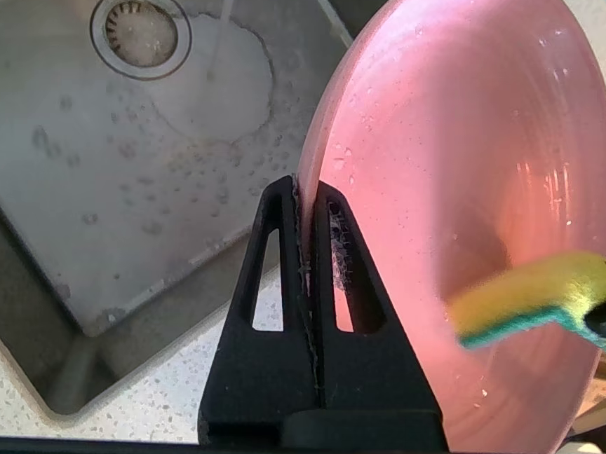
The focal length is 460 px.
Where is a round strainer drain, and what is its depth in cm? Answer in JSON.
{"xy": [141, 35], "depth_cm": 52.4}
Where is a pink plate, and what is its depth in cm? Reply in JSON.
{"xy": [462, 146], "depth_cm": 20.0}
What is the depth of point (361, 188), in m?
0.172
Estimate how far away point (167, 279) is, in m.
0.501
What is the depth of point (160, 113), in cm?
52.2
